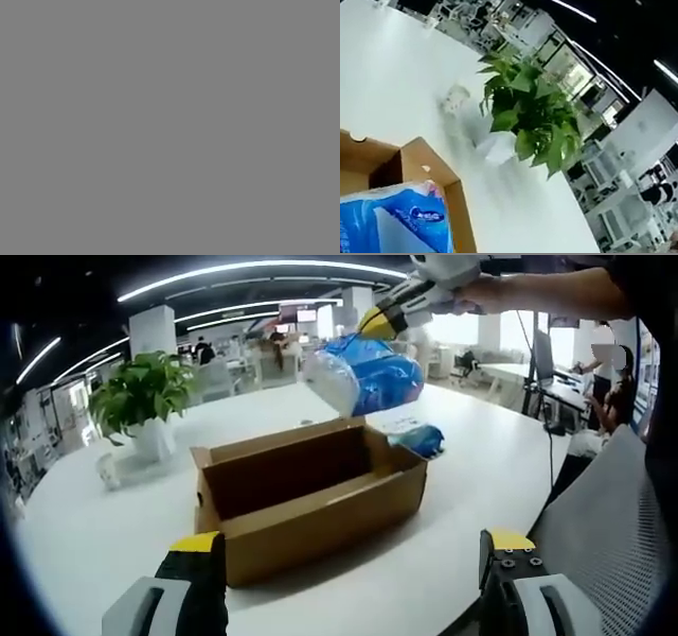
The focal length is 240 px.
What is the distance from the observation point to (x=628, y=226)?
221.8cm

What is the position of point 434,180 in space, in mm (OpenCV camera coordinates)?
(-145, 107, 445)

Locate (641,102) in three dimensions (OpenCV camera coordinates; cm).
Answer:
(340.0, -64.1, 537.0)

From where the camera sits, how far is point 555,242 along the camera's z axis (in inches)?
26.40

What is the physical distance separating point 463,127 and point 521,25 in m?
6.367

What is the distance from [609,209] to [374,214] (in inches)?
110.55

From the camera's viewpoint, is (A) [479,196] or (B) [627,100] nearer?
(A) [479,196]

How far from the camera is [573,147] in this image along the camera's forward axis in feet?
2.161

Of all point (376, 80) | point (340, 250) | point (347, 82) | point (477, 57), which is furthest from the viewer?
point (477, 57)

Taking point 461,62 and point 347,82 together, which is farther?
point 461,62

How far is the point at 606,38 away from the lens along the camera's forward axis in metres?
5.388

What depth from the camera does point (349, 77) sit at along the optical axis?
0.520m

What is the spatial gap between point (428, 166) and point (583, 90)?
654.2 cm

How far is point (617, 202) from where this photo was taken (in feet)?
8.161

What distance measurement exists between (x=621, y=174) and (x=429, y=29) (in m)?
2.972

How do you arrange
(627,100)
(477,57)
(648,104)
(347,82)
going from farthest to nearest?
(627,100)
(648,104)
(477,57)
(347,82)

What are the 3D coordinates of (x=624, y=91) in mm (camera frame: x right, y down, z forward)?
(3159, -936, 5876)

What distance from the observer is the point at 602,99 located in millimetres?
6274

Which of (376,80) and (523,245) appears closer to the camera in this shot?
(523,245)

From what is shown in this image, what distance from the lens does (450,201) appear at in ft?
1.473

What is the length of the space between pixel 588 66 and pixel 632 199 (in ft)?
15.546

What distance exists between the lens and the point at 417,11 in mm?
2234

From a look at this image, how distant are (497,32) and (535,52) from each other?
1.131 m
